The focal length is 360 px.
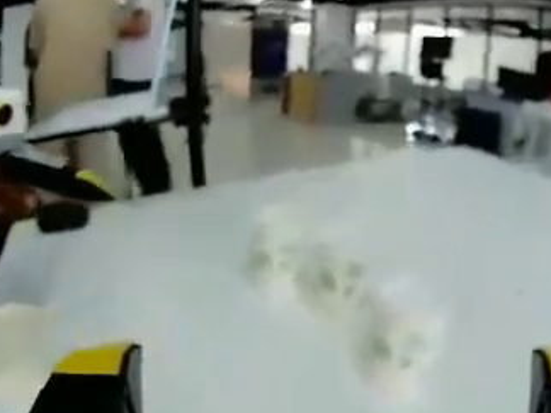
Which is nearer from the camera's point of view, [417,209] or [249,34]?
[417,209]

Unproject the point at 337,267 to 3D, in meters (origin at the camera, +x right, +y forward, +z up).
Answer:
(0.053, 0.306, -0.053)

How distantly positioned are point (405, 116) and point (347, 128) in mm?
975

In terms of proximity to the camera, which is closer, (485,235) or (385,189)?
(485,235)

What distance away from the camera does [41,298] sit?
1.143 ft

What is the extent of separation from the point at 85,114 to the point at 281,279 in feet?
1.700

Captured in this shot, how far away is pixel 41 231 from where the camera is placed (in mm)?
498

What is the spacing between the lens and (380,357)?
9.35 inches

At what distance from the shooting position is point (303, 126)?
5200 mm

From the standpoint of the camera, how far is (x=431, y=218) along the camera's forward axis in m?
0.551

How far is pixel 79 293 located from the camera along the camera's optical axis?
36.7 cm

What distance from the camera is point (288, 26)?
5347 mm

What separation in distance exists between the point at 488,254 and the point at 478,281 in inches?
3.23

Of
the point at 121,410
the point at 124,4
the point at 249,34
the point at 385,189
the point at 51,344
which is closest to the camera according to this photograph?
the point at 121,410

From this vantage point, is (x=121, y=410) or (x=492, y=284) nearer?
(x=121, y=410)

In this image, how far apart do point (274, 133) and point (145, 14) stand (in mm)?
3276

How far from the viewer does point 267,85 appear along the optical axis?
576.3 cm

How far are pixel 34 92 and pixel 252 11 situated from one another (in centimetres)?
496.0

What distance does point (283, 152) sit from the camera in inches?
157.52

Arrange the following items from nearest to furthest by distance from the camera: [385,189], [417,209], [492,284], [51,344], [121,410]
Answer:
[121,410], [51,344], [492,284], [417,209], [385,189]

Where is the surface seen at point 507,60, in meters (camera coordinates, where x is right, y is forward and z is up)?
(3.391, 4.237, 2.200)

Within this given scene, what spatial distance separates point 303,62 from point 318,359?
5.755m

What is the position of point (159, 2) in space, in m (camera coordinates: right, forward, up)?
(-0.658, 1.621, 1.054)
